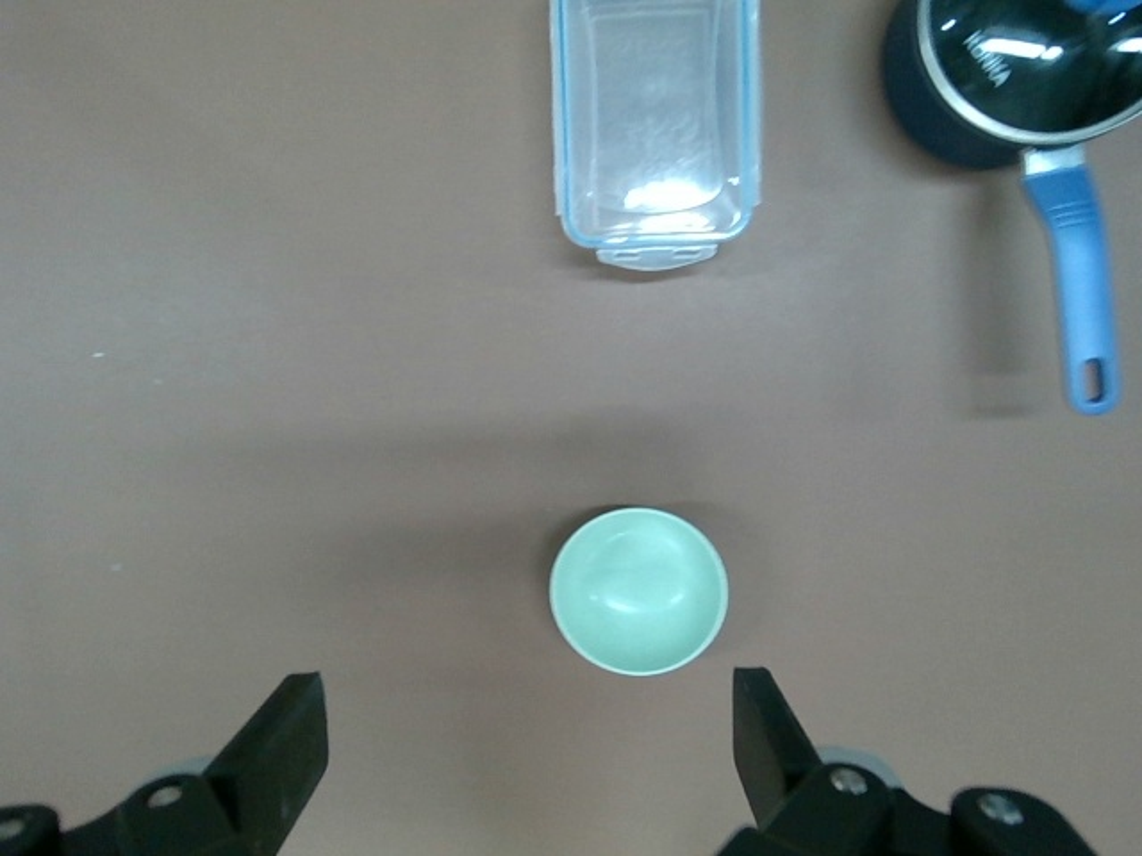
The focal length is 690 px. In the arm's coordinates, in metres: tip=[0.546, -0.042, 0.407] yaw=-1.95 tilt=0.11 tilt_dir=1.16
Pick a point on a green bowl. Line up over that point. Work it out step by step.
Green bowl: at (639, 589)
Going straight down, the gripper lands at: (613, 445)
Gap right in the picture ≈ 0.021 m
Gap up in the picture ≈ -0.119 m
Picture right, in the arm's axes = (cos(yaw), sin(yaw)) = (cos(-1.95), sin(-1.95)) = (-0.370, -0.929)
Picture up, in the arm's axes = (-sin(yaw), cos(yaw)) = (0.929, -0.370)
Move = gap right × picture right + gap up × picture up = 0.021 × (-0.370, -0.929) + (-0.119) × (0.929, -0.370) = (-0.118, 0.025) m
Target = tip + move = (0.546, -0.042) + (-0.118, 0.025) = (0.428, -0.017) m
Distance to move = √((-0.118)² + 0.025²) = 0.121 m
Lined up before the move (within 0.02 m)? 0.121 ≥ 0.02, so no
